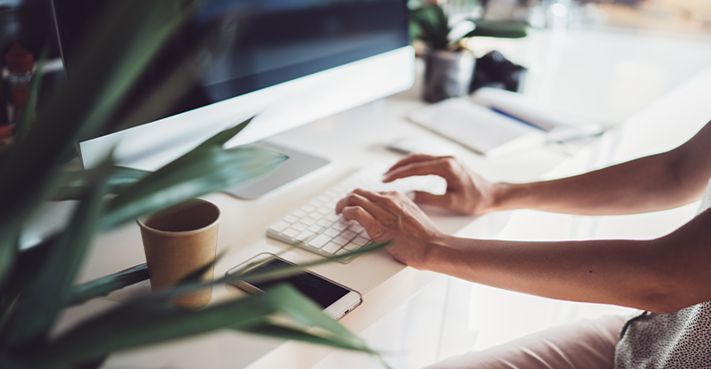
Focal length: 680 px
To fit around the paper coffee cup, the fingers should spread 6.6 centimeters.
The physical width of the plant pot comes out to 11.2 centimeters.
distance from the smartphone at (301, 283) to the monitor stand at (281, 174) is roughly 26.6 centimeters
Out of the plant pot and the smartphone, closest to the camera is the smartphone.
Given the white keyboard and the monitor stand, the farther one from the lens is the monitor stand.
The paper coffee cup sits 60.8 centimeters from the camera.
